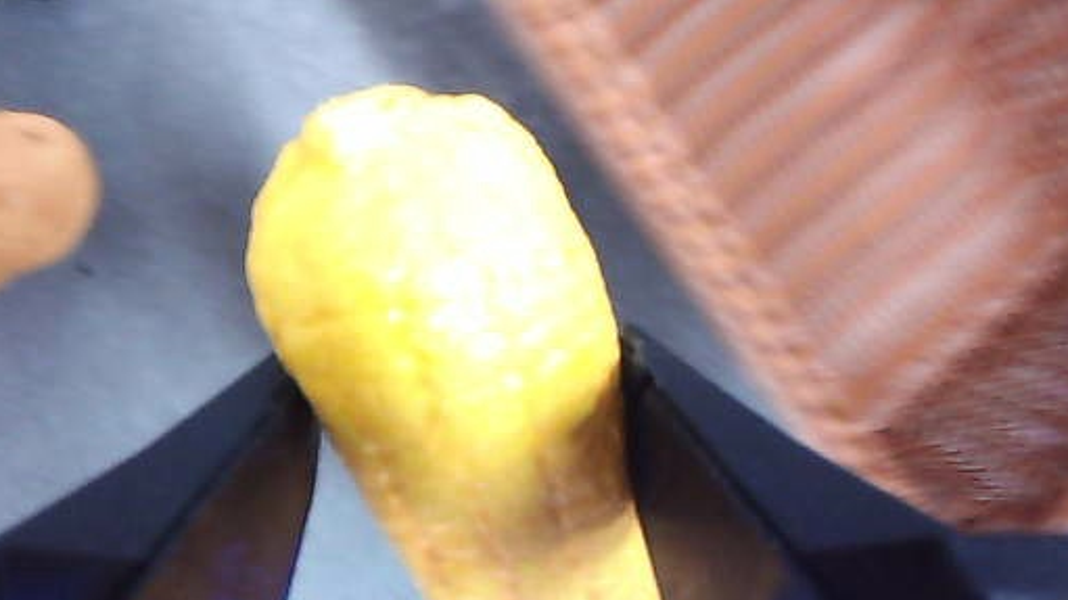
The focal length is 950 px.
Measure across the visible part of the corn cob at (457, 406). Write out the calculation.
Real size ≈ 4.4 cm
Edges: (346, 462), (617, 326)
Apparent size = sqrt((617 - 346)^2 + (462 - 326)^2) = 303 px
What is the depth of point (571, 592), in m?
0.14
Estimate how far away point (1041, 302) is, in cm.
38.9
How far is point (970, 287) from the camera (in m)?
0.39
